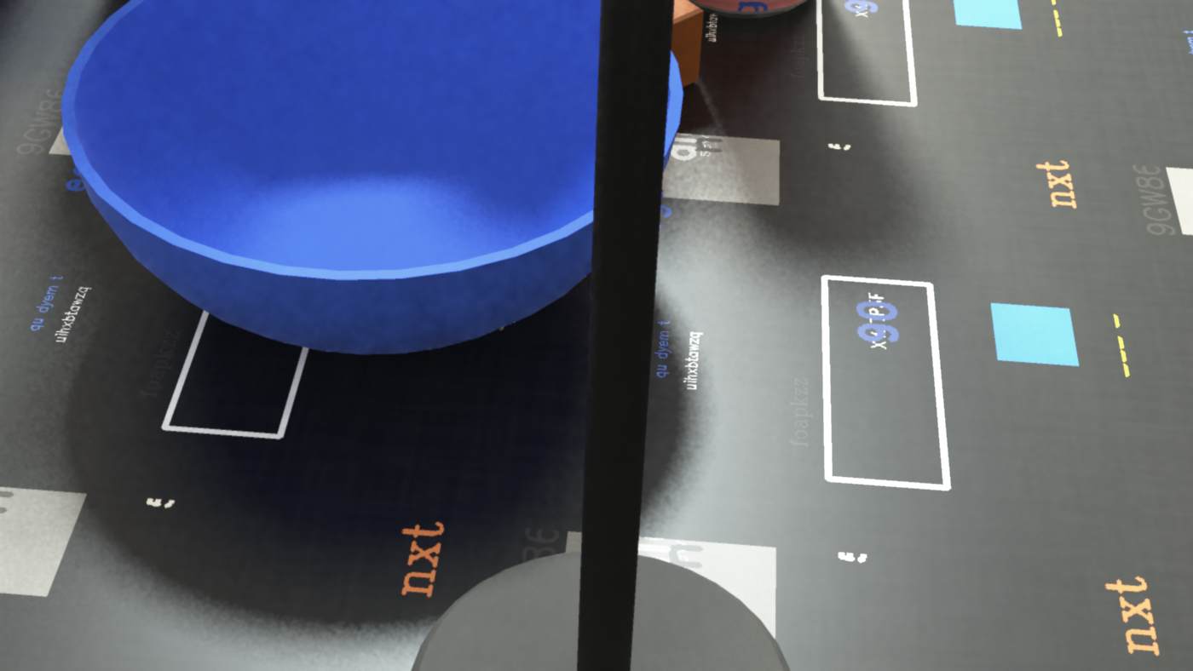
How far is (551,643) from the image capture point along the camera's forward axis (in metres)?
0.387

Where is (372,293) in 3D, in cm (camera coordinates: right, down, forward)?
(-4.8, -0.9, 40.5)

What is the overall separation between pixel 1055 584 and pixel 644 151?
0.595 feet

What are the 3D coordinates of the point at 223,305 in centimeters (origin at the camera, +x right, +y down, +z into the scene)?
(-8.4, -0.7, 42.0)

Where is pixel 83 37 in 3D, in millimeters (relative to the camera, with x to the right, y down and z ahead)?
(-155, -90, 565)

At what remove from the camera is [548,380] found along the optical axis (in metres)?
0.458

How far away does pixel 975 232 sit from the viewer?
50.7 centimetres

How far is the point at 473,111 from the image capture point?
519mm

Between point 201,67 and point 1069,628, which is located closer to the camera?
point 1069,628

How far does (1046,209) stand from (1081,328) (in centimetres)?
4.9

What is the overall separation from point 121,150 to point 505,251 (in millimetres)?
121

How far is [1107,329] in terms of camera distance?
1.569 ft

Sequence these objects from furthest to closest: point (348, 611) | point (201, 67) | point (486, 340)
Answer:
point (201, 67) > point (486, 340) > point (348, 611)

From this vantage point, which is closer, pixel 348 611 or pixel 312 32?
pixel 348 611

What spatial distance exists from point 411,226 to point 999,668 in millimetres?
194

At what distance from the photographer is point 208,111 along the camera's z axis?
0.501 metres

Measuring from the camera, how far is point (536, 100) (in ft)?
1.679

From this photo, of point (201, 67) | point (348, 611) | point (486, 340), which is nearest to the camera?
point (348, 611)

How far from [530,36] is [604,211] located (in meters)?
0.230

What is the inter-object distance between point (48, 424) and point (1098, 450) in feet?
0.817

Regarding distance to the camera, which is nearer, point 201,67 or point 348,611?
point 348,611

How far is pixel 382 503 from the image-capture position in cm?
42.6

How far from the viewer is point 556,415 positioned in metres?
0.449
